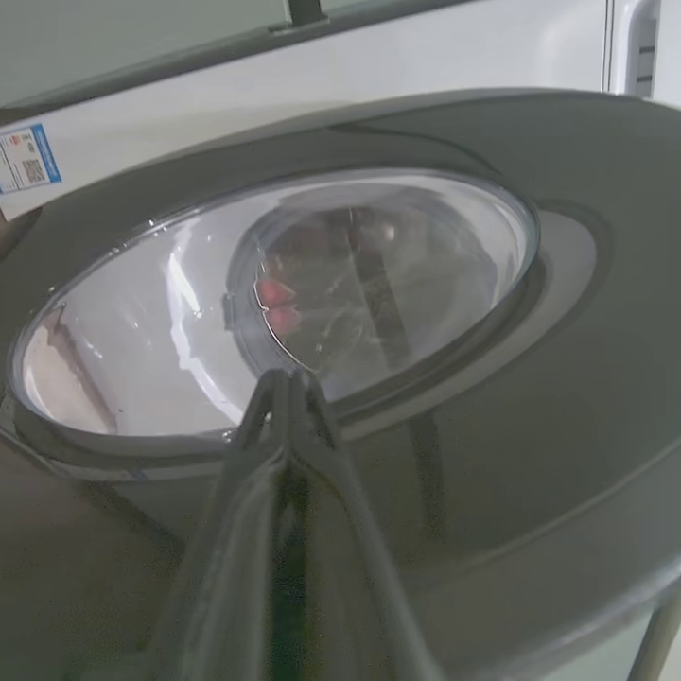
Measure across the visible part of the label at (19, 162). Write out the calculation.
Physical size ≈ 7.1 cm
Edges: (11, 130), (26, 188)
Apparent size = √((26 - 11)² + (188 - 130)²) = 60 px
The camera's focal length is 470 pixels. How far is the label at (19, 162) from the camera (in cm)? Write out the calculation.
Distance from the camera = focal length · physical size / apparent size = 470 · 7.1 / 60 = 55.6 cm
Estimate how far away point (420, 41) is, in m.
0.408
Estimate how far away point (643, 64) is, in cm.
36.6
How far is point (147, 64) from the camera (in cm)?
48.5
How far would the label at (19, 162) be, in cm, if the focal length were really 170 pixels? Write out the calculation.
Distance from the camera = focal length · physical size / apparent size = 170 · 7.1 / 60 = 20.1 cm
